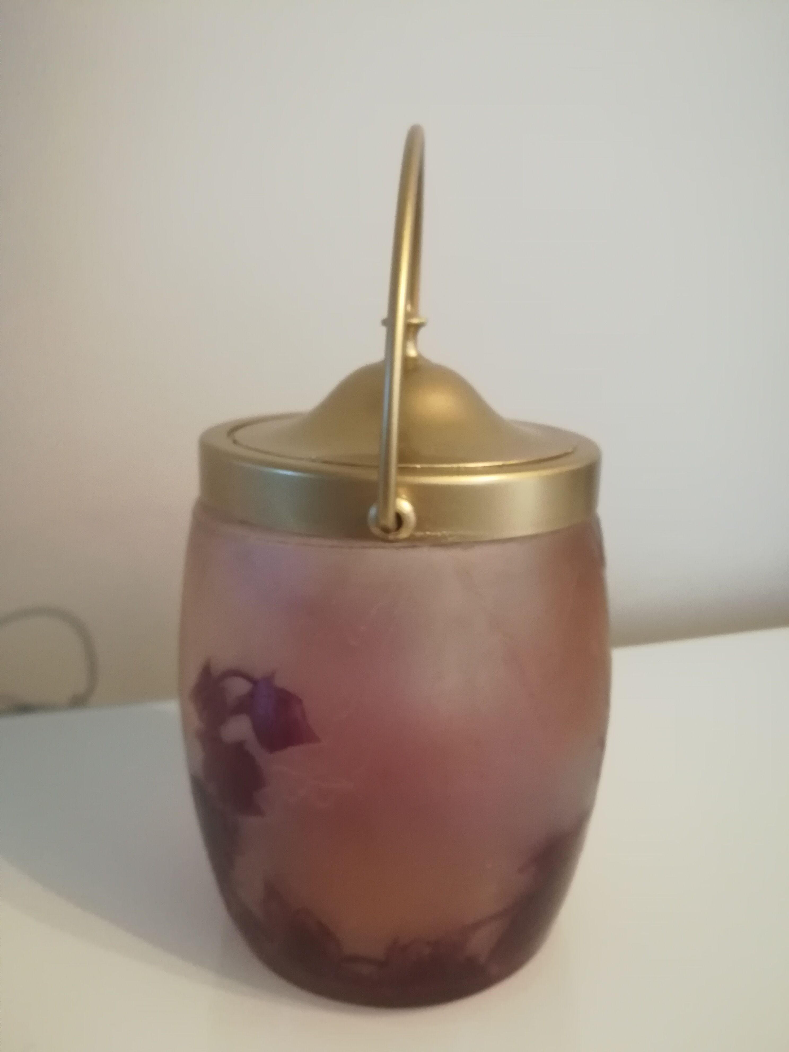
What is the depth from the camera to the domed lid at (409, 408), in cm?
21.7
